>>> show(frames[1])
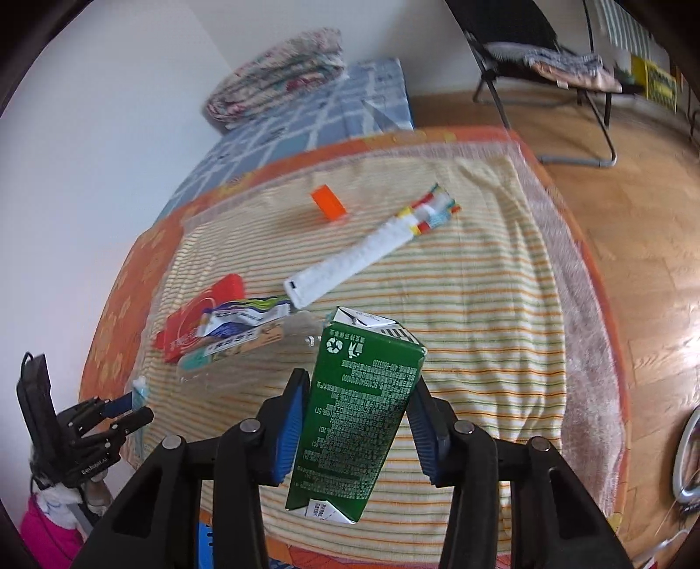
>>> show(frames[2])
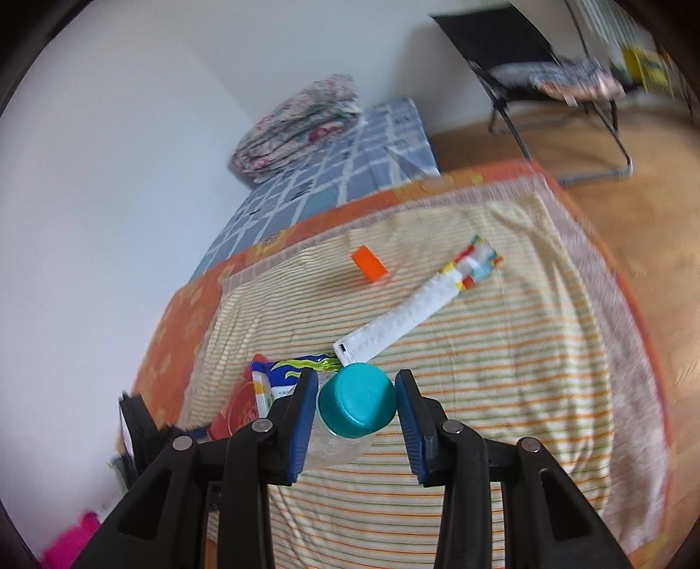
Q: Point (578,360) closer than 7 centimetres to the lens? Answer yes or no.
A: no
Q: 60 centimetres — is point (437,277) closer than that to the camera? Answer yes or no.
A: yes
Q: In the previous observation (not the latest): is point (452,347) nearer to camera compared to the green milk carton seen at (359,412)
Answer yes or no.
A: no
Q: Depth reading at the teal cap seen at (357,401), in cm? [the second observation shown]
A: It's roughly 10.5 centimetres from the lens.
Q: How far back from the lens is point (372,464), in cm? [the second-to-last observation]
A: Point (372,464) sits about 10.1 centimetres away.
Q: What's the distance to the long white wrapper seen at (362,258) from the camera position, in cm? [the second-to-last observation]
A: That's 27.1 centimetres.
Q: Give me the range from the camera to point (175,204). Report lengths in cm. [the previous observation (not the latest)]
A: Somewhere near 78.4 centimetres.
